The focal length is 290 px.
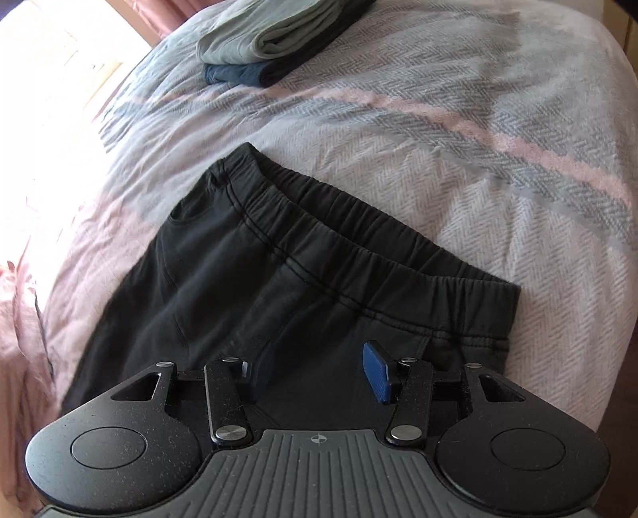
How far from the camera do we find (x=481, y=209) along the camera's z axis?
219mm

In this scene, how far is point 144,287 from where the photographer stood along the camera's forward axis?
349mm

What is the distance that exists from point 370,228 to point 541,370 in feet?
0.586

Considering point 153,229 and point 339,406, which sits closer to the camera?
point 339,406

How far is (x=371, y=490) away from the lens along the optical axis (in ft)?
0.140

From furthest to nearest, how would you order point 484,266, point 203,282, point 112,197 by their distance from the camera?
point 112,197
point 203,282
point 484,266

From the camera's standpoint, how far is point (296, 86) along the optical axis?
36.2 cm

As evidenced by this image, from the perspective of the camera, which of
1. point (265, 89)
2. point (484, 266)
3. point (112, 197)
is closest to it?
point (484, 266)

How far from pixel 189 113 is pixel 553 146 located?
1.834ft

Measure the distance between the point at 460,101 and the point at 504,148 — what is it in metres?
0.078

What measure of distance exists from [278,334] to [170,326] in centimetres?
14.3

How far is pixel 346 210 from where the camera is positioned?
0.827 feet

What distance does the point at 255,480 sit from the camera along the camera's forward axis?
4.5 cm

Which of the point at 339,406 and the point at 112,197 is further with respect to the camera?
the point at 112,197

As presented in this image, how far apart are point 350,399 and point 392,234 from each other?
0.440 ft

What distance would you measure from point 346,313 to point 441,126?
0.212m

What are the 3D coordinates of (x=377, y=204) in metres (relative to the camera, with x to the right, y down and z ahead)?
(0.054, -0.067, 0.255)

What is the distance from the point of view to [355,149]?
0.922 ft

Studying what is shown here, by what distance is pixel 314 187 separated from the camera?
0.881 ft

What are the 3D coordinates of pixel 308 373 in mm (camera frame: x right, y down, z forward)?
(-6, 74, 230)

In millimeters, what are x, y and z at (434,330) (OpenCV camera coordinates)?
(87, 37, 204)

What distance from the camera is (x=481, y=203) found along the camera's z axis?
0.221 meters

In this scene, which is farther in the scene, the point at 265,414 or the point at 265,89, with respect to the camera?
the point at 265,89
